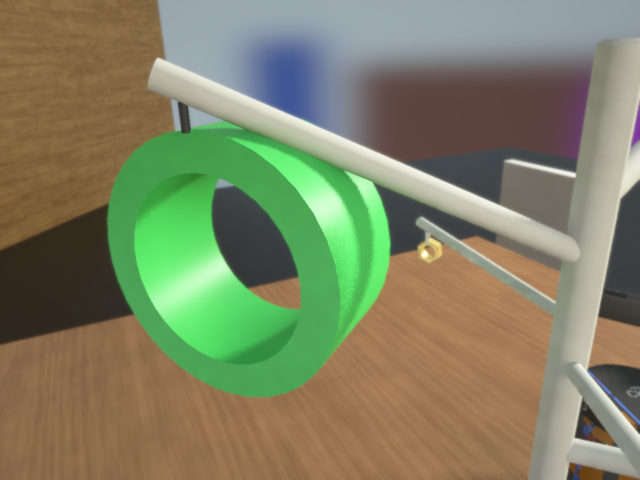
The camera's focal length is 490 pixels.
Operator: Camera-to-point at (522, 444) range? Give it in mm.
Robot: 485 millimetres.
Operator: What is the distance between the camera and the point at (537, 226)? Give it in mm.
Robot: Around 190 millimetres.
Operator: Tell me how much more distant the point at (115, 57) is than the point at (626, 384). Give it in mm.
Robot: Something like 3866 millimetres.
